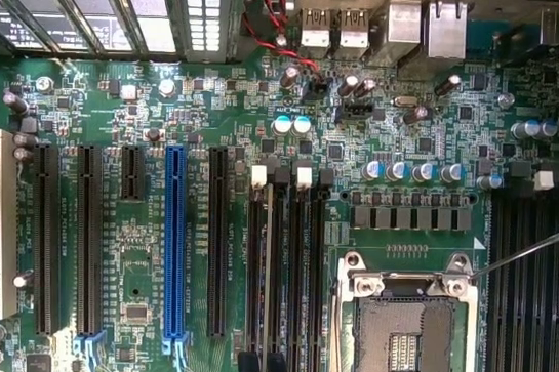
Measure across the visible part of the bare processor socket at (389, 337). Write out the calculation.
Actual span: about 7.7 cm
Edge pixels: (332, 337), (477, 339)
Span in pixels = sqrt((477 - 332)^2 + (339 - 337)^2) = 145 px
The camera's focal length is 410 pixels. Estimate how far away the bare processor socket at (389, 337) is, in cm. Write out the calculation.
Distance from the camera = focal length * actual span / span in pixels = 410 * 7.7 / 145 = 21.8 cm
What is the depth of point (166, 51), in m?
0.186
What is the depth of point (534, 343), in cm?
20.4
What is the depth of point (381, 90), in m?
0.200
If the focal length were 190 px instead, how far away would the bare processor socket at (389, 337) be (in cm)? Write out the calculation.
Distance from the camera = focal length * actual span / span in pixels = 190 * 7.7 / 145 = 10.1 cm
